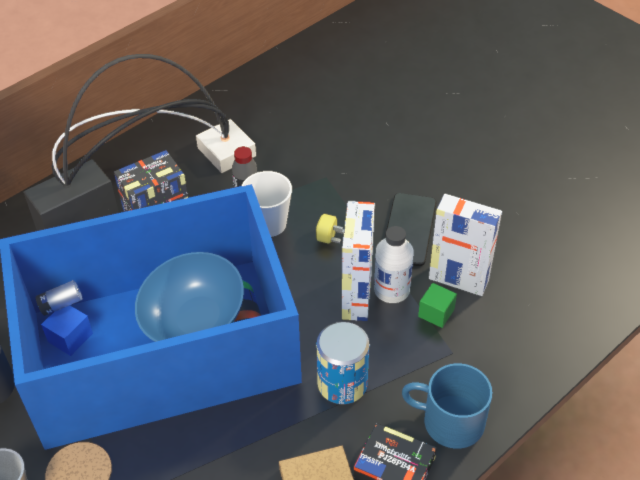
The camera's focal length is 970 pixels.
How far is the can seen at (342, 362) from the spot at pixel (201, 163)? I need it in feet.

Around 1.9 feet, point to point.

The mug seen at (455, 398) is how far from the bottle seen at (393, 266)? I need it in feet.

Estimated: 0.7 feet.

Judge whether the spot at pixel (519, 339) lies more than 10 feet away from the camera.

No

What's the depth to the mug seen at (455, 398)? I need it in feet.

About 4.7 feet from the camera.

Which is farther from the spot the photo was taken from, the cube seen at (437, 305) or the spot at pixel (201, 163)?

Looks like the spot at pixel (201, 163).

does the camera sit more than 2 feet from the bottle seen at (393, 266)

Yes

Check whether the spot at pixel (259, 156) lies at a greater depth than the can seen at (342, 362).

Yes

camera to the spot at pixel (86, 437) distance pls
I need it in feet.

4.6 feet, roughly.

